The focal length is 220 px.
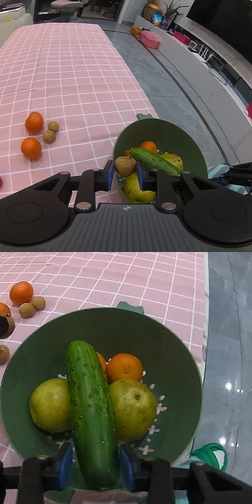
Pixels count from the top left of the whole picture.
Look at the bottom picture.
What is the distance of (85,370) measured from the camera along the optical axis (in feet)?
0.56

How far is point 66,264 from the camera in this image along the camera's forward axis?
44.5 cm

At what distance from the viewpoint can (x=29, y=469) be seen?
78 millimetres

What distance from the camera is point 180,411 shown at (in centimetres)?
23.1

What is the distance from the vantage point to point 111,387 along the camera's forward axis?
217 mm

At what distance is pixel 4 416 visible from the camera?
0.18 m

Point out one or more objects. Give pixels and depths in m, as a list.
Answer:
- bowl (108, 328): 0.264 m
- cucumber (92, 409): 0.149 m

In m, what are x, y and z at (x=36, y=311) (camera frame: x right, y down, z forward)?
(-0.153, -0.120, 0.362)

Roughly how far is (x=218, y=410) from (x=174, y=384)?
0.57m

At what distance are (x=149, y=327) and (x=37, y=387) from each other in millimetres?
139

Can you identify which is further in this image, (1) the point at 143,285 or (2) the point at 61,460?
(1) the point at 143,285

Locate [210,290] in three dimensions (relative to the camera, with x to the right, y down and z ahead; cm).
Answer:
(46.8, -47.0, 108.6)

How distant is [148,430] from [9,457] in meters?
0.17

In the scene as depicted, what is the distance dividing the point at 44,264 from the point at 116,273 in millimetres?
174

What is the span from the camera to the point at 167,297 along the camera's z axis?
0.39 metres

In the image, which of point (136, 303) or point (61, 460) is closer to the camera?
point (61, 460)

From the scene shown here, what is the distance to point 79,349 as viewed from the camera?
19.0 cm

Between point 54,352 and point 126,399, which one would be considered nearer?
point 126,399
